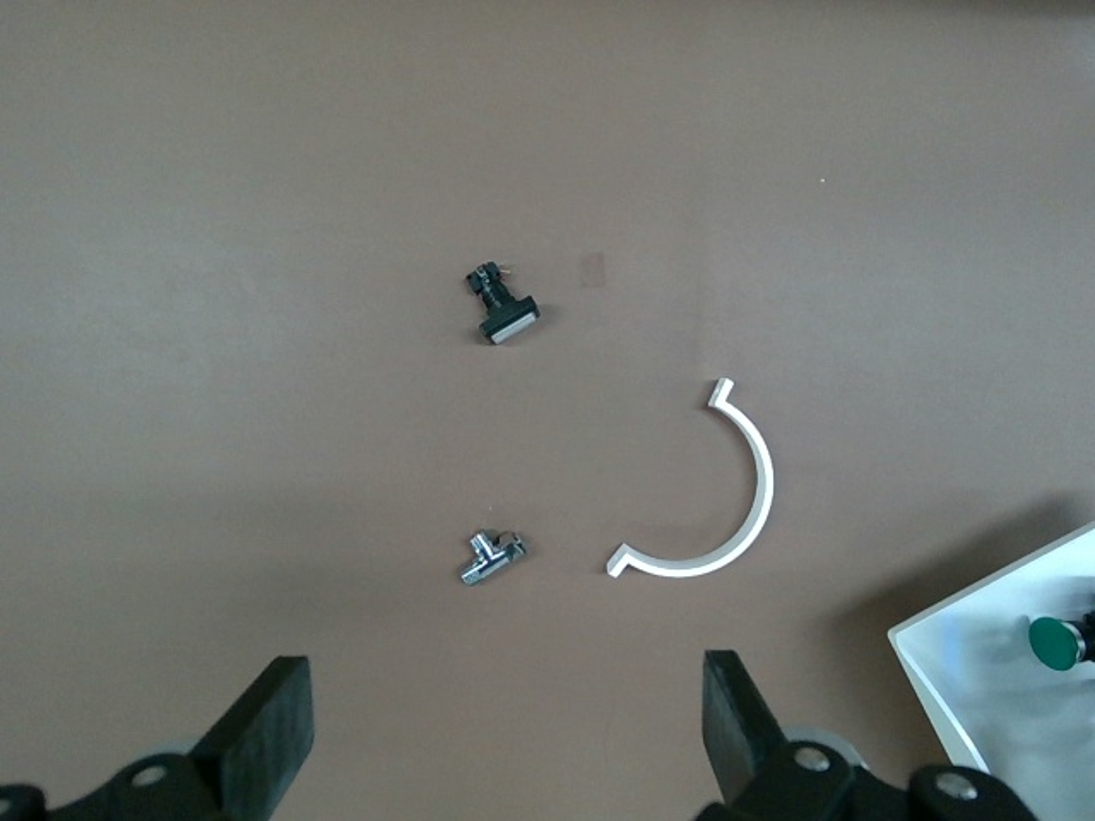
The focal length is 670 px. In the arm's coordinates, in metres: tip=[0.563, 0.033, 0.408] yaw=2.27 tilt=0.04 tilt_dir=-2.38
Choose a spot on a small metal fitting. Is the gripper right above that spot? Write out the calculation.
Small metal fitting: at (500, 551)
Spot straight below the gripper: (543, 464)
Offset right in the image ≈ -0.037 m
Offset up in the image ≈ -0.071 m
Image right, in the arm's axes = (cos(yaw), sin(yaw)) = (cos(2.27), sin(2.27)) = (-0.644, 0.765)
Image up, in the arm's axes = (-sin(yaw), cos(yaw)) = (-0.765, -0.644)
Move = offset right × image right + offset up × image up = -0.037 × (-0.644, 0.765) + (-0.071) × (-0.765, -0.644) = (0.078, 0.017) m
New position = tip + move = (0.563, 0.033) + (0.078, 0.017) = (0.641, 0.050) m
Length of the move = √(0.078² + 0.017²) = 0.080 m
Lined up (within 0.02 m)? 0.080 ≥ 0.02, so no
